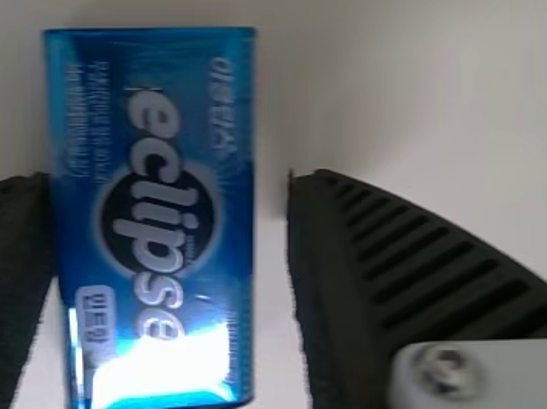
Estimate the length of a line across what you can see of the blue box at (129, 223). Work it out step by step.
Physical size ≈ 3.4 cm
Opposite edges: (53, 225), (251, 222)
Size in pixels = √((251 - 53)² + (225 - 222)²) = 198 px
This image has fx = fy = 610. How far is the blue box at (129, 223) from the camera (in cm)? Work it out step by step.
Distance from the camera = focal length × physical size / size in pixels = 610 × 3.4 / 198 = 10.5 cm
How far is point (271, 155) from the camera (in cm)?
13.6
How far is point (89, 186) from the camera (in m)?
0.10
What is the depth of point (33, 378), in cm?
13.6
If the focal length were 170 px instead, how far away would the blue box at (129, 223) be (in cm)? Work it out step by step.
Distance from the camera = focal length × physical size / size in pixels = 170 × 3.4 / 198 = 2.9 cm
